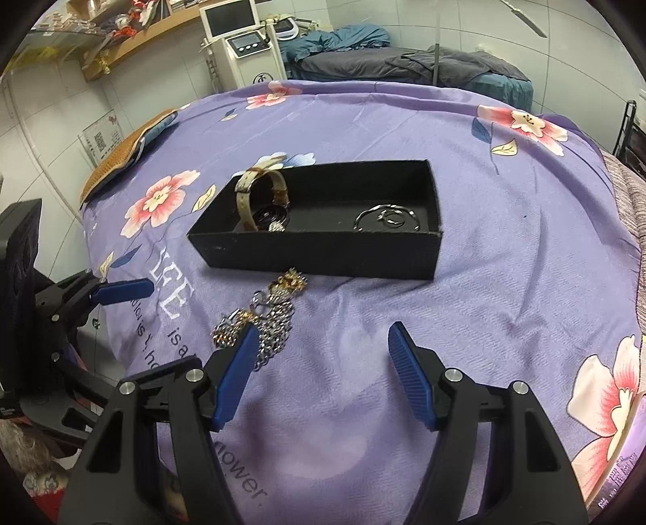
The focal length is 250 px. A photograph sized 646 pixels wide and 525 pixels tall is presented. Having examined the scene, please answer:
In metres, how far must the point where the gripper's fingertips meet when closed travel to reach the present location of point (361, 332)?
0.03

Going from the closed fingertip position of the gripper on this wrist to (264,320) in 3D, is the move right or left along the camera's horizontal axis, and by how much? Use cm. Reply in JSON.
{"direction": "left", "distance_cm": 4.1}

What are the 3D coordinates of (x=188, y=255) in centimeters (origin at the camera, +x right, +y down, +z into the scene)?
(-13.6, -0.7, 22.8)

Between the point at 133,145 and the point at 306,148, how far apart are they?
450 millimetres

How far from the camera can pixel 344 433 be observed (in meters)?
0.11

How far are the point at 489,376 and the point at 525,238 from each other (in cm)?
11.5

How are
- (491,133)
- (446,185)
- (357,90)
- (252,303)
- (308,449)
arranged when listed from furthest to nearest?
(357,90), (491,133), (446,185), (252,303), (308,449)

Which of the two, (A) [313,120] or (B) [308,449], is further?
(A) [313,120]

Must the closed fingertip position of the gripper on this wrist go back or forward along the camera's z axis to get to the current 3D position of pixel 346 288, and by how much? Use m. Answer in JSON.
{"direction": "forward", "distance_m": 0.040}

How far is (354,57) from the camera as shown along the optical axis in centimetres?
98.8

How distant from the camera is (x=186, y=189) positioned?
0.33 m

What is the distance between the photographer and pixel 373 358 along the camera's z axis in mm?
131

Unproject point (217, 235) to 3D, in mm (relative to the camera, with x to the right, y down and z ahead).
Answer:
(-80, -20, 176)

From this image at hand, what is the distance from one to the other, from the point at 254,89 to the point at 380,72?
0.56 m

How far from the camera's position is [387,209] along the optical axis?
212 mm

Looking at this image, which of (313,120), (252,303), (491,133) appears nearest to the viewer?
(252,303)

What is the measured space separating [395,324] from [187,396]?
0.310 ft

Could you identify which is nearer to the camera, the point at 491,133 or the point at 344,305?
the point at 344,305

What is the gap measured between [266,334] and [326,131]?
1.093 ft

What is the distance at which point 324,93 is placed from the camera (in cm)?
48.8

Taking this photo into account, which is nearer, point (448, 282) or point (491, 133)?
point (448, 282)

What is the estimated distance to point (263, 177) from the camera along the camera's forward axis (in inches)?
9.08

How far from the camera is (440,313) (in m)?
0.14

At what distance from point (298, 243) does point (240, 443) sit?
134 millimetres

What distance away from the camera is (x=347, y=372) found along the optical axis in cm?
13.0

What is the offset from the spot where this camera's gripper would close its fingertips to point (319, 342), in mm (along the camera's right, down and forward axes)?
(-3, 13, 18)

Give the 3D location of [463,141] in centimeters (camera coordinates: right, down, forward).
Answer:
(18.9, -16.1, 26.4)
